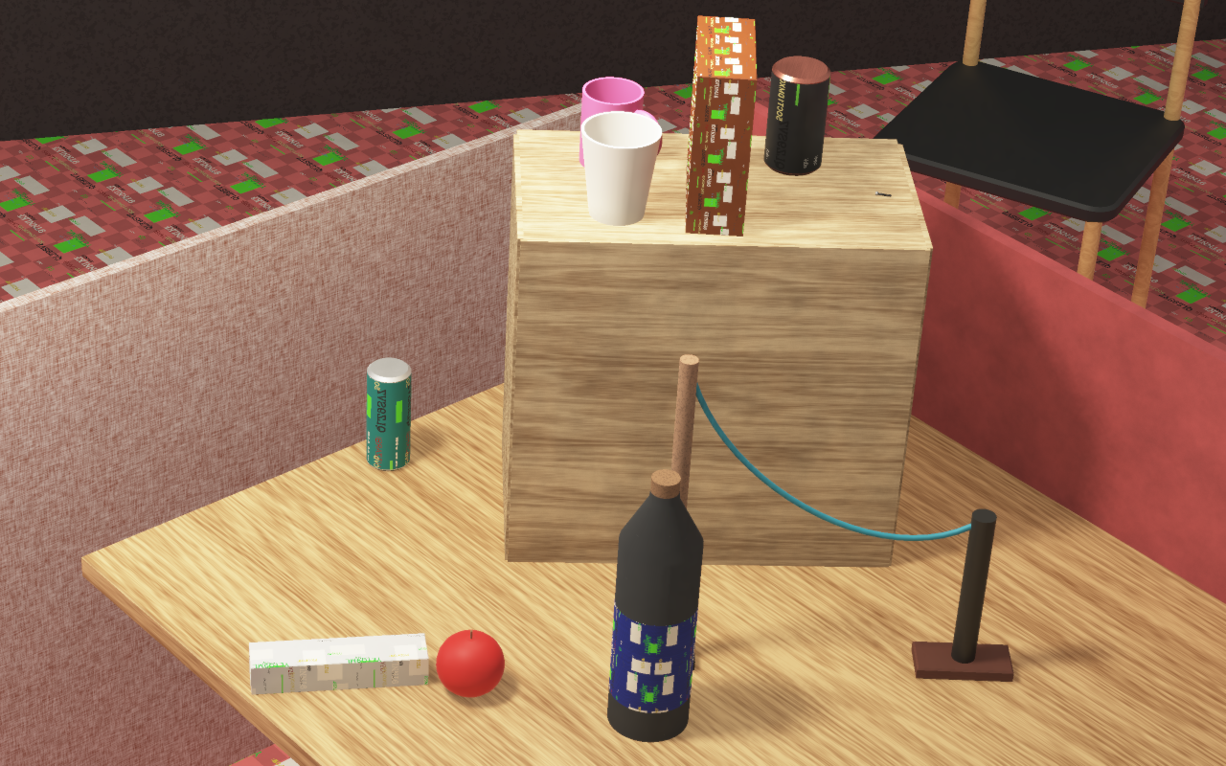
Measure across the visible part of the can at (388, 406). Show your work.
Physical size ≈ 14.0 cm
Opposite edges: (388, 470), (389, 358)
Size in pixels = √((389 - 388)² + (470 - 358)²) = 112 px
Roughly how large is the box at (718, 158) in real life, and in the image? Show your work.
Physical size ≈ 23.9 cm
Opposite edges: (713, 234), (729, 17)
Size in pixels = √((729 - 713)² + (234 - 17)²) = 218 px
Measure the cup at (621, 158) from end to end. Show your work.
Physical size ≈ 12.6 cm
Opposite edges: (621, 112), (621, 225)
Size in pixels = 225 - 112 = 113 px
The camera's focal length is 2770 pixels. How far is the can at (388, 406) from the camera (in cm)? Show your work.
Depth = focal length · physical size / size in pixels = 2770 · 14.0 / 112 = 346.2 cm
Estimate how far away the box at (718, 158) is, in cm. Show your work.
Depth = focal length · physical size / size in pixels = 2770 · 23.9 / 218 = 303.7 cm
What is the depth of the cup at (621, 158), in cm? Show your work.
Depth = focal length · physical size / size in pixels = 2770 · 12.6 / 113 = 308.9 cm
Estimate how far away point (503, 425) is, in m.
3.366
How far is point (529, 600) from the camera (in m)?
3.147
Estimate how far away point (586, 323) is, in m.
3.040
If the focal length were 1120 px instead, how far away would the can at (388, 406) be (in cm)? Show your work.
Depth = focal length · physical size / size in pixels = 1120 · 14.0 / 112 = 140.0 cm
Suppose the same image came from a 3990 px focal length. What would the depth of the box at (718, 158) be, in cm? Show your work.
Depth = focal length · physical size / size in pixels = 3990 · 23.9 / 218 = 437.4 cm
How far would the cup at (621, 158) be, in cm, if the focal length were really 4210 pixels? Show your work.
Depth = focal length · physical size / size in pixels = 4210 · 12.6 / 113 = 469.4 cm
